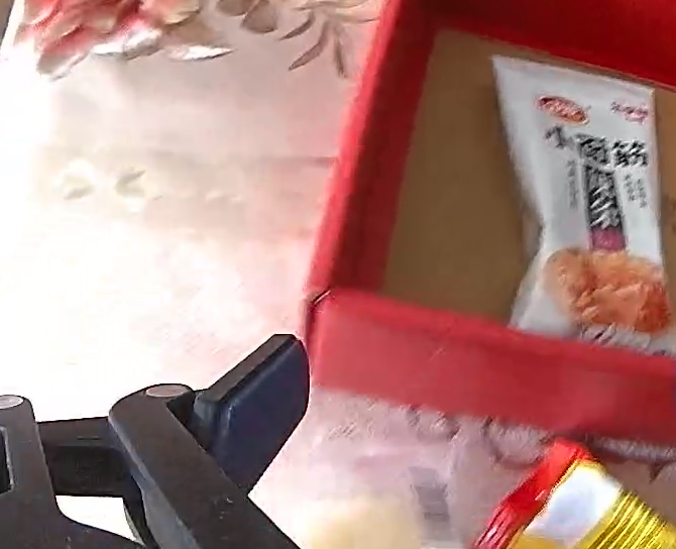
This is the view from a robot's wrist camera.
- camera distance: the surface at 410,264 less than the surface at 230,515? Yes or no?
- No.
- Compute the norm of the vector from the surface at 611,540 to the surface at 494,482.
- 44 mm.
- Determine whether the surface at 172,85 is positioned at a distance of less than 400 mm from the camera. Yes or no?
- Yes.
